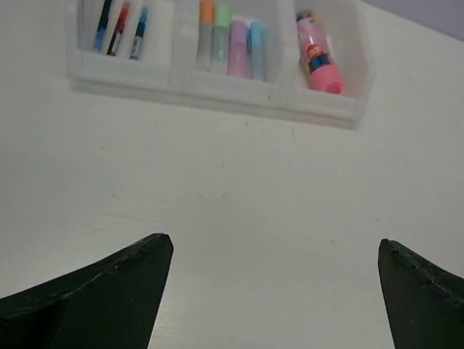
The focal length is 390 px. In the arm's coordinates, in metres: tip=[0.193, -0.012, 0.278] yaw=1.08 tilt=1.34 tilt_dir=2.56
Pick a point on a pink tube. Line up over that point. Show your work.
Pink tube: at (317, 56)
Where the gripper would land: (185, 328)
Offset right in the image ≈ 0.129 m
Offset up in the image ≈ 0.358 m
Image right, in the arm's axes = (cos(yaw), sin(yaw)) = (cos(1.08), sin(1.08)) = (0.471, 0.882)
Image up, in the arm's axes = (-sin(yaw), cos(yaw)) = (-0.882, 0.471)
Move = offset right × image right + offset up × image up = 0.129 × (0.471, 0.882) + 0.358 × (-0.882, 0.471) = (-0.255, 0.282) m
New position = tip + move = (0.193, -0.012) + (-0.255, 0.282) = (-0.062, 0.270) m
Distance to move = √((-0.255)² + 0.282²) = 0.380 m
Already lined up (within 0.02 m)? 0.380 ≥ 0.02, so no
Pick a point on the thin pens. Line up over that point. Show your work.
Thin pens: at (119, 27)
Where the gripper would land: (185, 328)
Offset right in the image ≈ -0.124 m
Offset up in the image ≈ 0.346 m
Image right, in the arm's axes = (cos(yaw), sin(yaw)) = (cos(1.08), sin(1.08)) = (0.471, 0.882)
Image up, in the arm's axes = (-sin(yaw), cos(yaw)) = (-0.882, 0.471)
Move = offset right × image right + offset up × image up = -0.124 × (0.471, 0.882) + 0.346 × (-0.882, 0.471) = (-0.364, 0.054) m
New position = tip + move = (0.193, -0.012) + (-0.364, 0.054) = (-0.171, 0.042) m
Distance to move = √((-0.364)² + 0.054²) = 0.368 m
Already lined up (within 0.02 m)? 0.368 ≥ 0.02, so no
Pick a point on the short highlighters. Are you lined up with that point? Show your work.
Short highlighters: at (231, 43)
Where the gripper would land: (185, 328)
Offset right in the image ≈ 0.014 m
Offset up in the image ≈ 0.364 m
Image right, in the arm's axes = (cos(yaw), sin(yaw)) = (cos(1.08), sin(1.08)) = (0.471, 0.882)
Image up, in the arm's axes = (-sin(yaw), cos(yaw)) = (-0.882, 0.471)
Move = offset right × image right + offset up × image up = 0.014 × (0.471, 0.882) + 0.364 × (-0.882, 0.471) = (-0.314, 0.184) m
New position = tip + move = (0.193, -0.012) + (-0.314, 0.184) = (-0.121, 0.172) m
Distance to move = √((-0.314)² + 0.184²) = 0.364 m
Lined up (within 0.02 m)? 0.364 ≥ 0.02, so no
